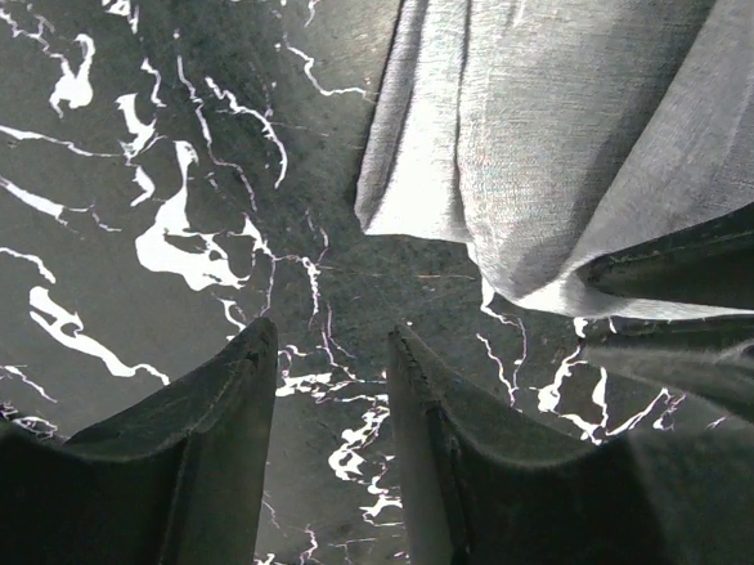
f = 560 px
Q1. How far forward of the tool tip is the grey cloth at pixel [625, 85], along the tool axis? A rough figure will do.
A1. About 0.08 m.

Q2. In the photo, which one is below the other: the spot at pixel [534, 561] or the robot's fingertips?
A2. The spot at pixel [534, 561].

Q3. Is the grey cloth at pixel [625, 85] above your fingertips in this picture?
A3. Yes.

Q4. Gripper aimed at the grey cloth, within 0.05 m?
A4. No.

